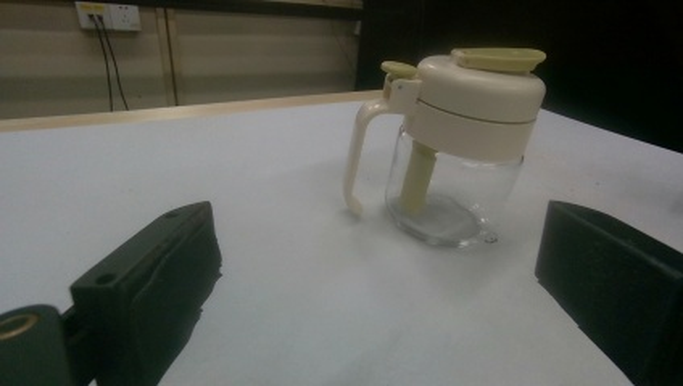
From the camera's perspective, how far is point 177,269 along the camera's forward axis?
0.070 metres

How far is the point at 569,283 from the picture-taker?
78 mm

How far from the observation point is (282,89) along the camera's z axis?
5.465 ft

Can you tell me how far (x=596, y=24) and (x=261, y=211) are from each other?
3.351 ft

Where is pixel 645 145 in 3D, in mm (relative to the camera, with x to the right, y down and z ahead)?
(443, -70, 506)

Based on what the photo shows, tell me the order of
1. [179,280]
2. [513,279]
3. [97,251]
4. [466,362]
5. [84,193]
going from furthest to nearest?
[84,193]
[513,279]
[97,251]
[466,362]
[179,280]

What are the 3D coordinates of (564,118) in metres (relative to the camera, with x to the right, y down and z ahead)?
(0.371, -0.126, 0.579)

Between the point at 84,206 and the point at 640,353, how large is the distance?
0.293 metres

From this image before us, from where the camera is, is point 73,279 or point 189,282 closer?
point 189,282

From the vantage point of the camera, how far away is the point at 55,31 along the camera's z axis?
3.526 ft

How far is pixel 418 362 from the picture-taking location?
0.169m

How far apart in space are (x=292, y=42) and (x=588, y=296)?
1.694 meters

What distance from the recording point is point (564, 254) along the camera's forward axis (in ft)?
0.257

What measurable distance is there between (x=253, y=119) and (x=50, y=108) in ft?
3.815

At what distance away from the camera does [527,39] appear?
101.7 cm

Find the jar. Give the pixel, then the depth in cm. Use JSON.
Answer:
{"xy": [456, 145], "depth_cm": 20.2}

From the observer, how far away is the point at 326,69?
5.761ft

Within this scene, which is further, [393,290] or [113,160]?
[113,160]
